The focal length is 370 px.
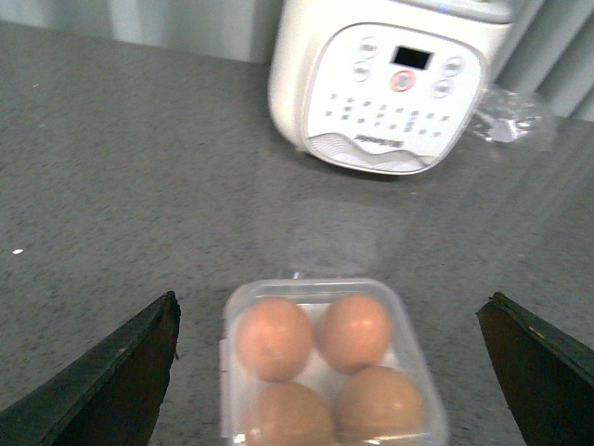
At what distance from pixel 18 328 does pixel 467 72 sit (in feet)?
1.24

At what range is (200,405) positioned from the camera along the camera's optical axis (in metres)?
0.20

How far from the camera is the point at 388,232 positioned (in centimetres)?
35.3

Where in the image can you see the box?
[316, 287]

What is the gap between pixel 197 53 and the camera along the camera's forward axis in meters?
0.54

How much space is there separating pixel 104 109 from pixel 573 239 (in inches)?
21.25

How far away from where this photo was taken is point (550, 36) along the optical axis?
1.837 feet

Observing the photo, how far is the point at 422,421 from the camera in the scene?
16.8 cm

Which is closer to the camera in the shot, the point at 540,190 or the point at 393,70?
the point at 393,70

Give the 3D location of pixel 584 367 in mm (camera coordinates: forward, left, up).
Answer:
(70, -55, -27)

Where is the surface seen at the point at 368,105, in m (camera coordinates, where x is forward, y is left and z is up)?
(0.326, -0.063, 0.109)

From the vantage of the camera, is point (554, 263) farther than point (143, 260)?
Yes

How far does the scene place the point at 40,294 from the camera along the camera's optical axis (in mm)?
232

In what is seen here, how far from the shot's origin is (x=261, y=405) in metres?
0.16

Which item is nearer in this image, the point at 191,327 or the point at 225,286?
the point at 191,327

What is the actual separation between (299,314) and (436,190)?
29.3 centimetres

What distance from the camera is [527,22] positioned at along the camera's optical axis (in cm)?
55.5

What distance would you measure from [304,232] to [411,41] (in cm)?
17.8
